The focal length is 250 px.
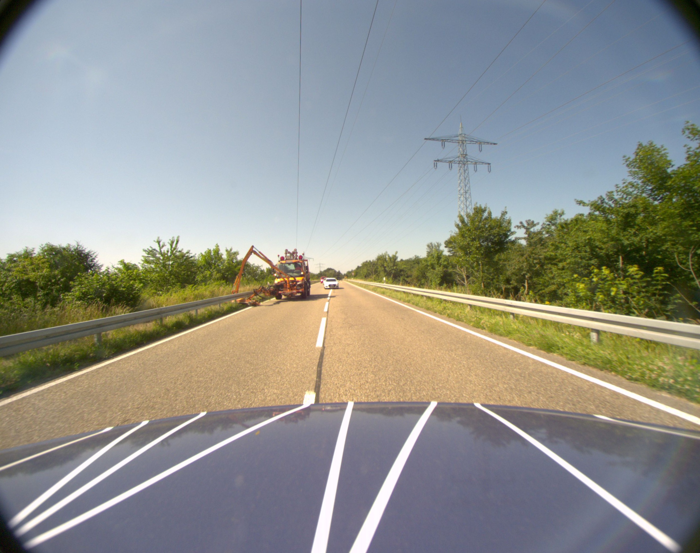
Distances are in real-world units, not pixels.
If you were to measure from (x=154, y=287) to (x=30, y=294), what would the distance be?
21.0ft

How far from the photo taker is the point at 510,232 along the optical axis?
20.7m

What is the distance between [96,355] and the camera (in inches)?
203

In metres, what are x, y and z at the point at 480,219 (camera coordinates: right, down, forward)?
(10.40, -4.86, 19.87)

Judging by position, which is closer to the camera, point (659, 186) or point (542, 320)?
point (542, 320)

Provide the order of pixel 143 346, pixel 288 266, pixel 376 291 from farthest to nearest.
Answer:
pixel 376 291, pixel 288 266, pixel 143 346

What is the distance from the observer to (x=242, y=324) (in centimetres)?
902

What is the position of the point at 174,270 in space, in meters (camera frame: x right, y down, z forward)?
(-13.86, -0.66, 19.28)

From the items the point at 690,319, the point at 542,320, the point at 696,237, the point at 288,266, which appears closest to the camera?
the point at 542,320

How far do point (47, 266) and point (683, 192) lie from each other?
2777 cm

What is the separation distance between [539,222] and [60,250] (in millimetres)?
30908

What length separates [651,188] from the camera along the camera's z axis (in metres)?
8.90

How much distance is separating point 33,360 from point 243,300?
10.5 metres

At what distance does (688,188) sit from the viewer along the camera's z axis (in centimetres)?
718

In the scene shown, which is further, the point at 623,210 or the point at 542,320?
the point at 623,210

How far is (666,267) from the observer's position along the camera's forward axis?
30.0 feet

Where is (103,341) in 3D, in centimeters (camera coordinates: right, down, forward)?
(-578, 146, 573)

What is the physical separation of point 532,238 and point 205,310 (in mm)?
18509

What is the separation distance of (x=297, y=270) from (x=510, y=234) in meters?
17.7

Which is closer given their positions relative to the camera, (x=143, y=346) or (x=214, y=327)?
(x=143, y=346)

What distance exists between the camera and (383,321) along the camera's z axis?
28.6 feet

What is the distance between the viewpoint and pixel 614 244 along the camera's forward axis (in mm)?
8487

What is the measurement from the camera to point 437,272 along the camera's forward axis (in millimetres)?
30306
